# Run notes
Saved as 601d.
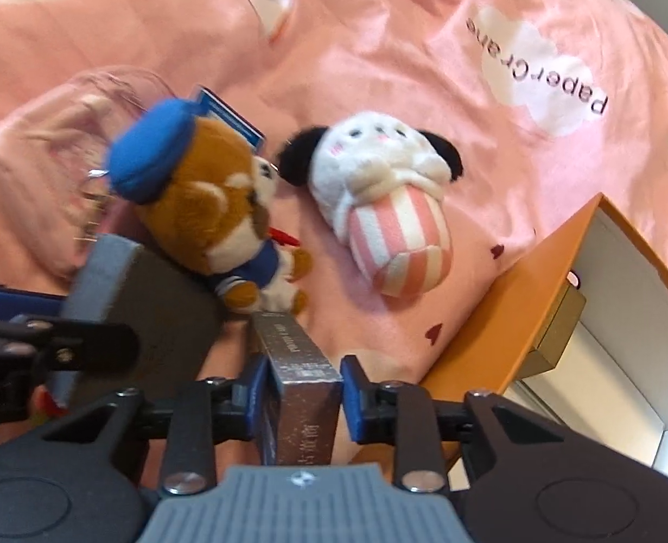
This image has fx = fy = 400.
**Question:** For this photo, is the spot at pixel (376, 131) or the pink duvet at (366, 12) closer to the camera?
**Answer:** spot at pixel (376, 131)

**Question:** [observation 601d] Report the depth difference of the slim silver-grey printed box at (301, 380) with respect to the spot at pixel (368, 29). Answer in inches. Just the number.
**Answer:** -7.5

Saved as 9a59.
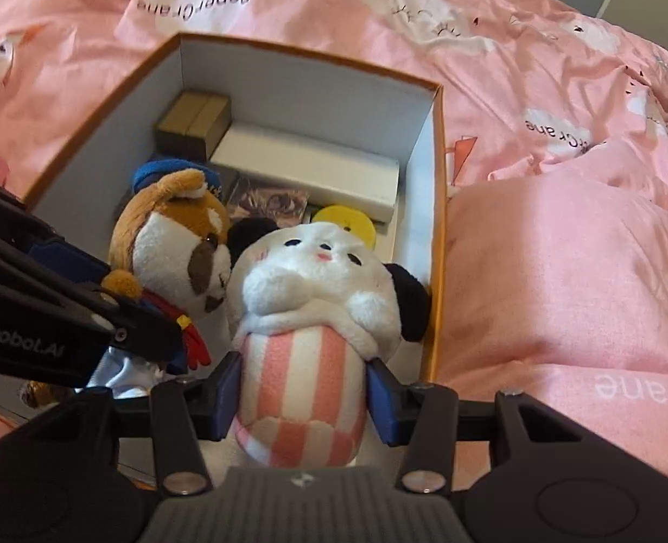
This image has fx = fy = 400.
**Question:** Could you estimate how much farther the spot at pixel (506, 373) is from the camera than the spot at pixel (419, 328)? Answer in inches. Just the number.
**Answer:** 1.2

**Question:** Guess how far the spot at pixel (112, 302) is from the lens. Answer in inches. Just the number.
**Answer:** 4.5

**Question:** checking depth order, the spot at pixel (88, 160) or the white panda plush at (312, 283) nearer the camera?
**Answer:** white panda plush at (312, 283)

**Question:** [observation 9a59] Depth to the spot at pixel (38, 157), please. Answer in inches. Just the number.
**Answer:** 12.0

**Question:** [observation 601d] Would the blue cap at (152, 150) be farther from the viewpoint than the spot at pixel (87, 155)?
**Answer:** no

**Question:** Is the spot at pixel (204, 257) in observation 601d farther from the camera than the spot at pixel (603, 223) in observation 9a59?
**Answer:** no

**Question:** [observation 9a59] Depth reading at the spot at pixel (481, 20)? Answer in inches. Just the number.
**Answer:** 22.6

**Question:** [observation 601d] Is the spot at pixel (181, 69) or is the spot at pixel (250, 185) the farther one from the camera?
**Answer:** spot at pixel (181, 69)

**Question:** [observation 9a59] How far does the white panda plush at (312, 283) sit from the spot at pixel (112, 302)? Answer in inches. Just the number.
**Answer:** 2.7

